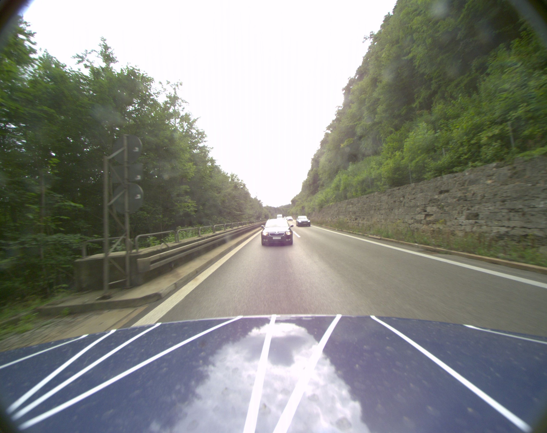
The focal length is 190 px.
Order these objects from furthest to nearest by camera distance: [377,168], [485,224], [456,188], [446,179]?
[377,168], [446,179], [456,188], [485,224]

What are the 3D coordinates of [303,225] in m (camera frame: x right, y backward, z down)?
(4.76, -31.04, 1.16)

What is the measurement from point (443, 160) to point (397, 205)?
3.20m

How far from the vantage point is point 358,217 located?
17.8 meters

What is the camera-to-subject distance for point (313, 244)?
35.7 ft

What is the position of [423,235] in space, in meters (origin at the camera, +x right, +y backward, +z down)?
(7.37, -9.50, 0.83)

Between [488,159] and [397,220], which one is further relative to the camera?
[397,220]

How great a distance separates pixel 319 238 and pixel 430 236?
648cm

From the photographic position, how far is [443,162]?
10351mm

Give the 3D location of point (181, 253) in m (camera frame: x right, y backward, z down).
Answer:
(-2.84, -5.87, 1.06)

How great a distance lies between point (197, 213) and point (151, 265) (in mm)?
21121

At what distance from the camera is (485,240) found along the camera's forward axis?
21.1 feet

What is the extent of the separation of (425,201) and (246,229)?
13.4 m

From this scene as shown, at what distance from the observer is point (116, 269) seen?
4194 mm

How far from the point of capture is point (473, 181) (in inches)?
298

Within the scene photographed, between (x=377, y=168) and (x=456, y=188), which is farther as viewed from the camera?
(x=377, y=168)

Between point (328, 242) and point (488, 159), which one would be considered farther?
point (328, 242)

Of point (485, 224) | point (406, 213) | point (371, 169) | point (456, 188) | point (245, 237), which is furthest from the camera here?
point (371, 169)

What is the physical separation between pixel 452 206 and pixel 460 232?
4.34ft

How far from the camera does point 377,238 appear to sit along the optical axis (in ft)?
39.2

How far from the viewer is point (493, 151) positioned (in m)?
7.11

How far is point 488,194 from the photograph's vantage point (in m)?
6.93

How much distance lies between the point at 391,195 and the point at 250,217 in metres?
51.8
